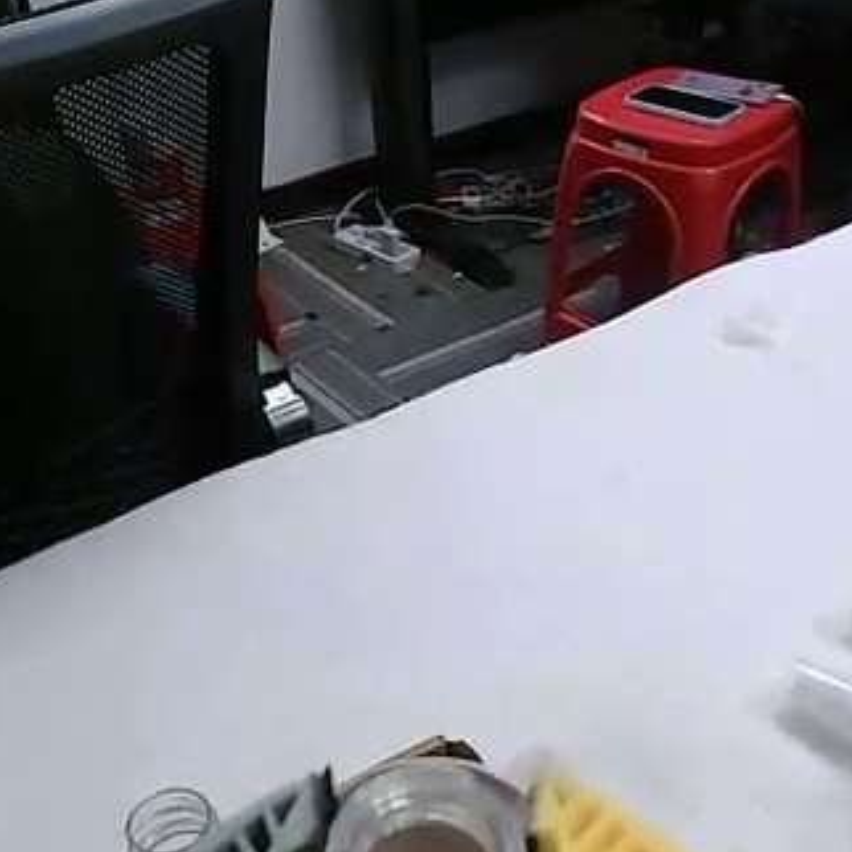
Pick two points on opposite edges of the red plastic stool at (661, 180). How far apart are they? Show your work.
Physical size ≈ 36.8 cm
Endpoints: (554, 225), (796, 125)
Size in the image = √((796 − 554)² + (225 − 125)²) = 262 px
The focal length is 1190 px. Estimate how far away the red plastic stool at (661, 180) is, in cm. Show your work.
Depth = focal length × physical size ÷ size in the image = 1190 × 36.8 ÷ 262 = 167.1 cm
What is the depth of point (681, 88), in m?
1.731
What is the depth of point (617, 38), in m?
2.553
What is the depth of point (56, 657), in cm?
44.5
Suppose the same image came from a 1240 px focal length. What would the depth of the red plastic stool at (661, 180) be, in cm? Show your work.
Depth = focal length × physical size ÷ size in the image = 1240 × 36.8 ÷ 262 = 174.2 cm
